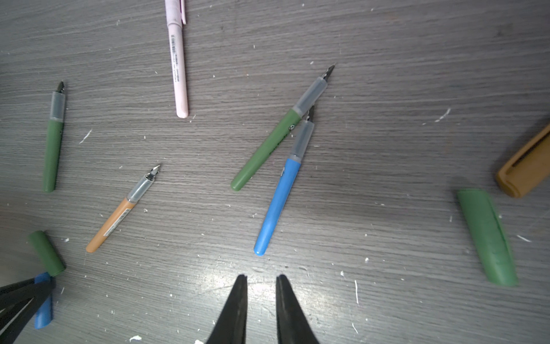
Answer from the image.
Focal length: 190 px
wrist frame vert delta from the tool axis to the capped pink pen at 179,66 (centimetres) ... 9.1 up
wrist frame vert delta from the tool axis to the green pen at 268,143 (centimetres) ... 3.8 up
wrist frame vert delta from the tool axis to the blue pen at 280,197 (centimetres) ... 0.2 up
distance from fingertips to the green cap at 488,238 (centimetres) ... 14.4
